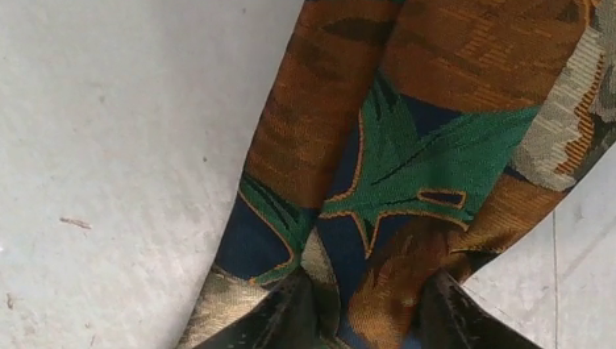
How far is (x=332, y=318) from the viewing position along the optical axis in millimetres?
137

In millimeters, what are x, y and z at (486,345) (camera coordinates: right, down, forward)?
(29, 28, 87)

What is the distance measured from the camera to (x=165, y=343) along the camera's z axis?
168mm

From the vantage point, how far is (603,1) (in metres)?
0.105

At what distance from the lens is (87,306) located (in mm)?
164

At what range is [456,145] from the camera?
0.370 feet

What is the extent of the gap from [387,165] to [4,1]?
0.085 meters

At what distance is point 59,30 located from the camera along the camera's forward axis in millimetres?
127

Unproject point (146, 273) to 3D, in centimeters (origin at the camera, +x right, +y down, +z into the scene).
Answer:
(-4.3, 2.7, 15.6)

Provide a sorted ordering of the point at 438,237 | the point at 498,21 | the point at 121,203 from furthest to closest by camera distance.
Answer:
the point at 121,203, the point at 438,237, the point at 498,21

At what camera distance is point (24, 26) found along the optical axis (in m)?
0.127

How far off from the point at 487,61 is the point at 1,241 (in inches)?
5.12

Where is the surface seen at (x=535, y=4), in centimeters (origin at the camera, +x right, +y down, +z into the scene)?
(4.1, -3.1, 10.0)

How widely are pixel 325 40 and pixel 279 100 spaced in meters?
0.017

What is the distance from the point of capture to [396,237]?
0.124 metres

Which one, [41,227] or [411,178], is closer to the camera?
[411,178]

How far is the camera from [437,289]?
120mm

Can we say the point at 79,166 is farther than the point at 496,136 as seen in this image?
Yes

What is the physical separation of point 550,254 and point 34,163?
0.130 metres

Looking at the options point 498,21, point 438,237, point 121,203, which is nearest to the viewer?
point 498,21

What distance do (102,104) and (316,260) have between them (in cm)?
6.0

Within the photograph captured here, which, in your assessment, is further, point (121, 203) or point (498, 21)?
point (121, 203)

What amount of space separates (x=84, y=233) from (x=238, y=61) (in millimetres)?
64
